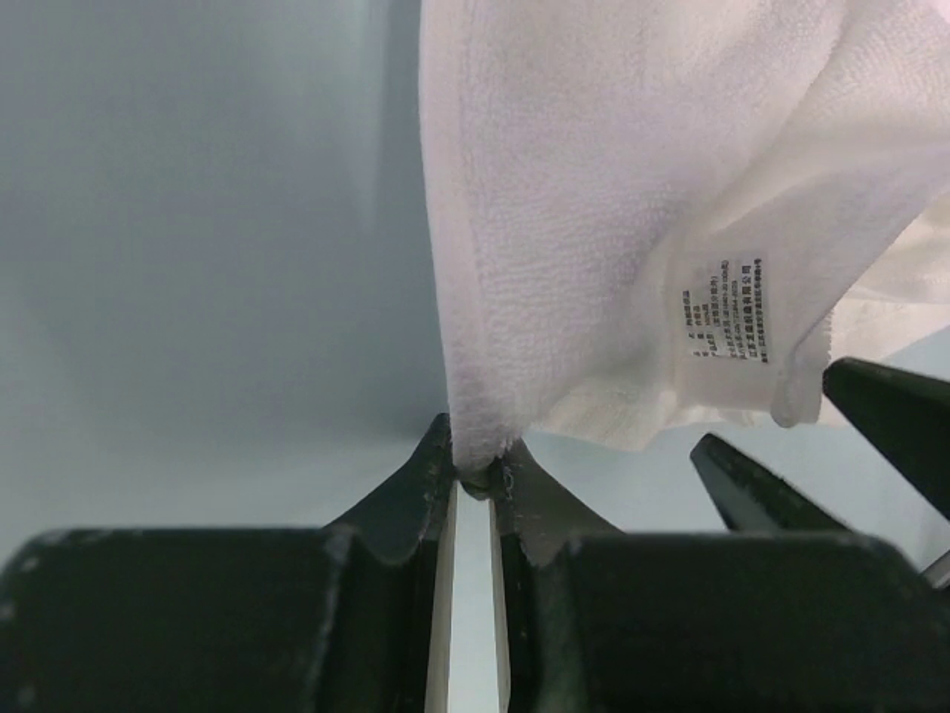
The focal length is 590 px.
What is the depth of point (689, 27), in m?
0.144
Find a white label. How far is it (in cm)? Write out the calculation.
Location: (723, 318)
Opposite edges: (681, 312), (767, 308)
Size in the image = sqrt((767 - 681)^2 + (312 - 308)^2) = 86 px
True size: about 2.2 cm
Distance = focal length * true size / size in the image = 590 * 2.2 / 86 = 15.1 cm
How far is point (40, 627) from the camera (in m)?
0.033
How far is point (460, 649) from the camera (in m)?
0.180
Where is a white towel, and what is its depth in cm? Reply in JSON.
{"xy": [668, 178], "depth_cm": 14.9}
